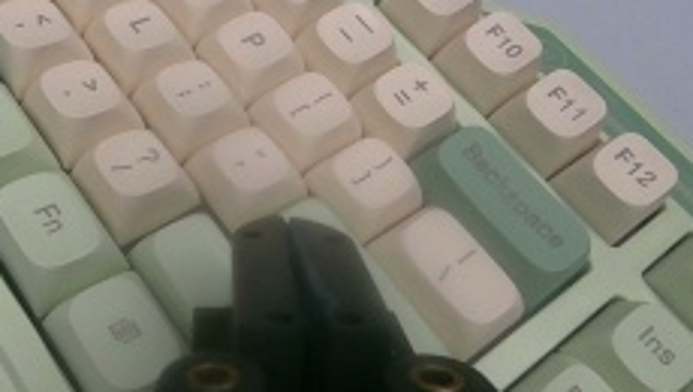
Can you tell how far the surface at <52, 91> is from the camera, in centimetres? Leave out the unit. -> 11.5
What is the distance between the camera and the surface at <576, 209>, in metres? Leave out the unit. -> 0.144
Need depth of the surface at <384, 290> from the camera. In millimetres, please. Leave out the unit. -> 118
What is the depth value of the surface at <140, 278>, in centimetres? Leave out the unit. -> 10.4
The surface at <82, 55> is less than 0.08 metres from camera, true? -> no
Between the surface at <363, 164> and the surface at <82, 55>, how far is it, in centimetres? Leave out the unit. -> 5.8
